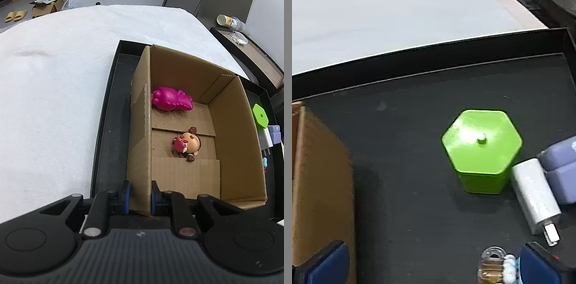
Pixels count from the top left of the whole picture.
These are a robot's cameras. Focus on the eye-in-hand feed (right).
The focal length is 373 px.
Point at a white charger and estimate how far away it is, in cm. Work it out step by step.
Location: (536, 196)
Edge pixels: (520, 162), (555, 244)
Span in pixels = √((555 − 520)² + (244 − 162)²) = 89 px
Physical span ≈ 6.4 cm
Distance = focal length × physical span / span in pixels = 373 × 6.4 / 89 = 26.8 cm
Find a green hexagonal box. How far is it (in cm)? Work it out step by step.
Location: (481, 156)
Edge pixels: (452, 167), (518, 133)
Span in pixels = √((518 − 452)² + (167 − 133)²) = 74 px
Physical span ≈ 5.4 cm
Distance = focal length × physical span / span in pixels = 373 × 5.4 / 74 = 27.2 cm
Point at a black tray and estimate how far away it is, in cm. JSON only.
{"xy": [424, 209], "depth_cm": 30.2}
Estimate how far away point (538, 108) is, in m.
0.323
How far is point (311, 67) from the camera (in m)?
0.414
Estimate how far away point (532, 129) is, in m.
0.316
